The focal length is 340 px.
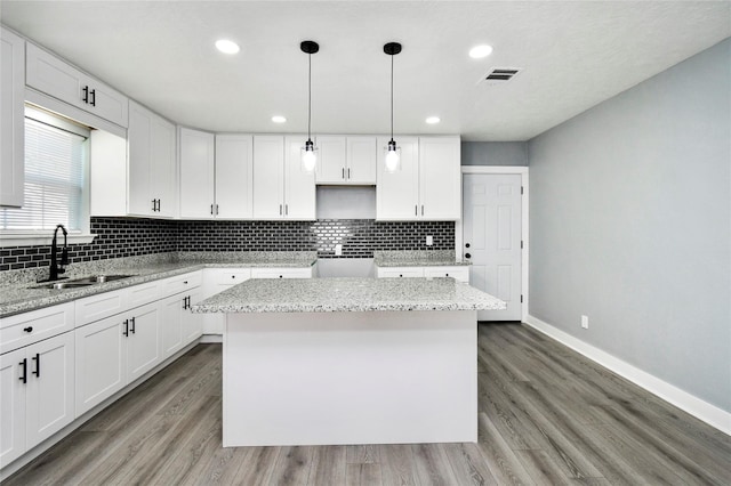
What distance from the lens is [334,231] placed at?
14.7 ft

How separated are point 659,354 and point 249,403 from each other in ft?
9.91

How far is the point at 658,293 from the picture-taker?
8.76 feet

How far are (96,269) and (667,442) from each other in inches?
174

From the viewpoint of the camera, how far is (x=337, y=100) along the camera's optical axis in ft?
10.3

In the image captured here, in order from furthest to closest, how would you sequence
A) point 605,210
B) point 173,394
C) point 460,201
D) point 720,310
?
point 460,201, point 605,210, point 173,394, point 720,310

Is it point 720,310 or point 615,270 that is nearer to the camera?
point 720,310

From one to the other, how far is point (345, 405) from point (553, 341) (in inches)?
114

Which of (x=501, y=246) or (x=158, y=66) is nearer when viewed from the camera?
(x=158, y=66)

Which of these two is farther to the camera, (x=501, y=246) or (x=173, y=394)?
(x=501, y=246)

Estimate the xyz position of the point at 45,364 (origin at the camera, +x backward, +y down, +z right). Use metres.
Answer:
(-1.89, 0.67, -1.76)

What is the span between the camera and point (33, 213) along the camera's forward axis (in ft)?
8.23

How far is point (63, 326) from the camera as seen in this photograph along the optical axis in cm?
201

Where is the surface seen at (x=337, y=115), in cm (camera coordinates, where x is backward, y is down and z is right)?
(-352, -130, -29)

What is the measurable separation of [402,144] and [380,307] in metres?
2.96

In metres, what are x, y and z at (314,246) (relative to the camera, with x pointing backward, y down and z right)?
(-4.48, 0.05, -0.66)

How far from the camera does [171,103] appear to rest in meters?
3.23

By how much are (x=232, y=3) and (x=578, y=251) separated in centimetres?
369

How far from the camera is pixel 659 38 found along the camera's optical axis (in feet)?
7.11

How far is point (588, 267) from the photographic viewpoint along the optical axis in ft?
11.3

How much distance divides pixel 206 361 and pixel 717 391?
4.01m

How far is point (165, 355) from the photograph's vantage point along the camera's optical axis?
10.0 ft

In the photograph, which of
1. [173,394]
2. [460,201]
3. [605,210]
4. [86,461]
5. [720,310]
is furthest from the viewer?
[460,201]
